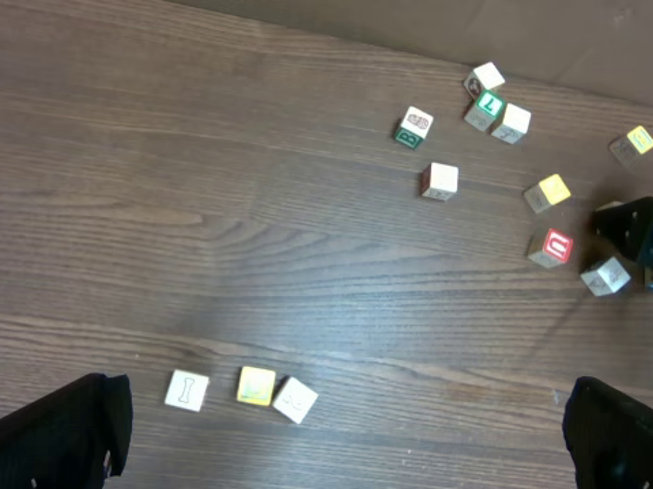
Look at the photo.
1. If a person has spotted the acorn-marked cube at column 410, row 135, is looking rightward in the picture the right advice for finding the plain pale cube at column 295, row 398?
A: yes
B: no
B: no
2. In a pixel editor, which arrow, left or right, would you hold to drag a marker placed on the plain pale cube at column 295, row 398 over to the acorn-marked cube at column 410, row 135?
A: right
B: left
A: right
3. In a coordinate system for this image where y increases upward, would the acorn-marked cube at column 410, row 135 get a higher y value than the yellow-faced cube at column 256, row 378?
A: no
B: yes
B: yes
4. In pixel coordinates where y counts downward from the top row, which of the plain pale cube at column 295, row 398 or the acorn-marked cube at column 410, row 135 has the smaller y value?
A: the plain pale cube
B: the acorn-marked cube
B: the acorn-marked cube
